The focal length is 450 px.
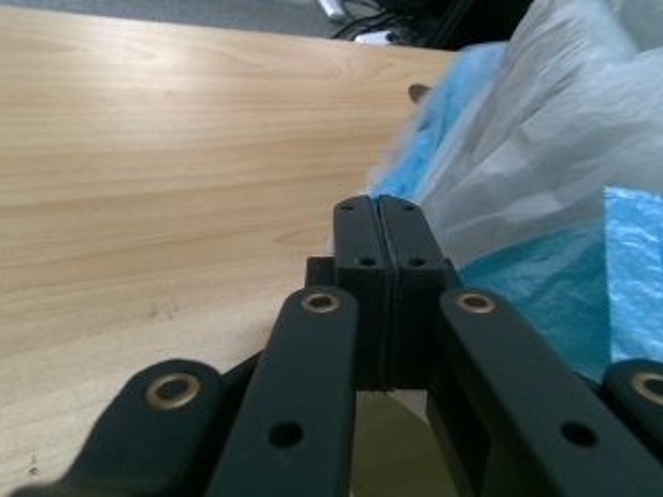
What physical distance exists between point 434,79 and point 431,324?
0.450 metres

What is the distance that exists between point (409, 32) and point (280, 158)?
1.631 metres

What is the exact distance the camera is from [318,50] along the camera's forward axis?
1.388 feet

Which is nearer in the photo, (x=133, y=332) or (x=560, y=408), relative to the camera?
(x=560, y=408)

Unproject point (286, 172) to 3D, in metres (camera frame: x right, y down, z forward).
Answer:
(-0.031, -0.054, 0.321)

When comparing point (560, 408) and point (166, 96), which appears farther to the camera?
point (166, 96)

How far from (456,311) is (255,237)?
21.9 cm

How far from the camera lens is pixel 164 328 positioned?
0.752 feet

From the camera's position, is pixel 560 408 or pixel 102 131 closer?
pixel 560 408

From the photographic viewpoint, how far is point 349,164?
352 mm

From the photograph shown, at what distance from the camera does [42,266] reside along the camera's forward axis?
22.2 cm

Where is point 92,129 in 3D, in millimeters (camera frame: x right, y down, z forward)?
(-145, -72, 276)

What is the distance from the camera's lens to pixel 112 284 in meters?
0.231

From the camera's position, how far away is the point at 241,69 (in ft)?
1.192

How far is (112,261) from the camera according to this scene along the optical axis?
0.778 feet

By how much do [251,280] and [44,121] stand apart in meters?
0.153

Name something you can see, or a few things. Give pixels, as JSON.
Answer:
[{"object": "bag", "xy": [612, 177]}]

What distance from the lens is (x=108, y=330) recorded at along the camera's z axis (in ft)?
0.716
